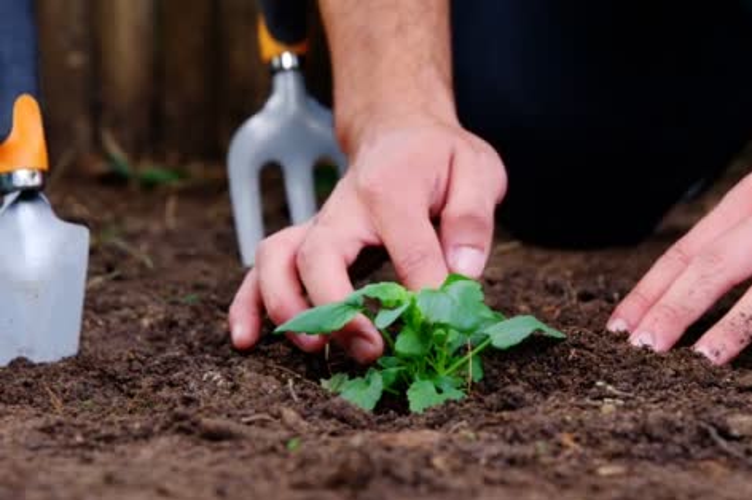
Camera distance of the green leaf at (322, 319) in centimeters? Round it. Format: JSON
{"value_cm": 107}
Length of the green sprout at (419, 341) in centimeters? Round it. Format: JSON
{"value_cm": 15}
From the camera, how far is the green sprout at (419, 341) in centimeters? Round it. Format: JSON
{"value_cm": 109}
